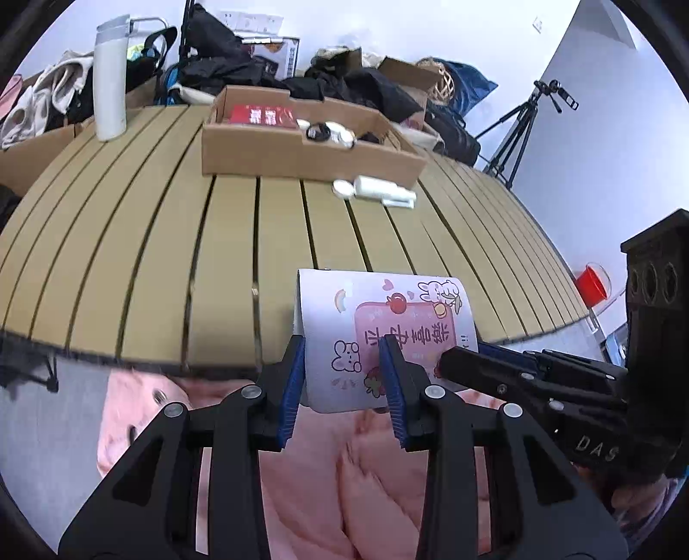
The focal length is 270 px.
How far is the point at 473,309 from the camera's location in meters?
0.293

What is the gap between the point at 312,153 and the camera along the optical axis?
0.299 meters

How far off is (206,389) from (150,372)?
47mm

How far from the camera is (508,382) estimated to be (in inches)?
3.48

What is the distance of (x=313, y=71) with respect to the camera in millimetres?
723

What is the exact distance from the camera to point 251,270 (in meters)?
0.226

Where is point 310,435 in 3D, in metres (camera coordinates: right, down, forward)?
(-0.020, 0.102, 0.145)

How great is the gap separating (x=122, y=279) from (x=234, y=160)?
185 mm

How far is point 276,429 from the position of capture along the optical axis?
0.064 meters

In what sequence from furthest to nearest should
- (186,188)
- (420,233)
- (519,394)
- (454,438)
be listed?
(420,233)
(186,188)
(519,394)
(454,438)

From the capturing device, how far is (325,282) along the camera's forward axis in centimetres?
12.9

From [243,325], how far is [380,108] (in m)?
0.587

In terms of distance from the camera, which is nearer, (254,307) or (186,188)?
(254,307)

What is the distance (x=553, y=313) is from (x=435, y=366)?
16.47 inches

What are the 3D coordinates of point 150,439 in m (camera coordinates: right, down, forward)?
(-0.052, 0.045, 0.047)

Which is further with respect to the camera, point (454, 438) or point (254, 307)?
point (254, 307)

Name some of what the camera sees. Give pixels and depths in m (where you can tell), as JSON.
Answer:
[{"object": "tripod", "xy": [526, 125], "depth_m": 0.881}, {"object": "tall white flask", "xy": [111, 73]}, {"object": "slatted wooden table", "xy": [172, 241], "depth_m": 0.214}, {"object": "red box", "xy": [263, 115], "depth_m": 0.364}, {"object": "cardboard tray", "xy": [302, 151], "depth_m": 0.293}, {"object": "white spray bottle", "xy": [379, 190], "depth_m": 0.343}]

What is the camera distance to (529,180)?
191.7 centimetres
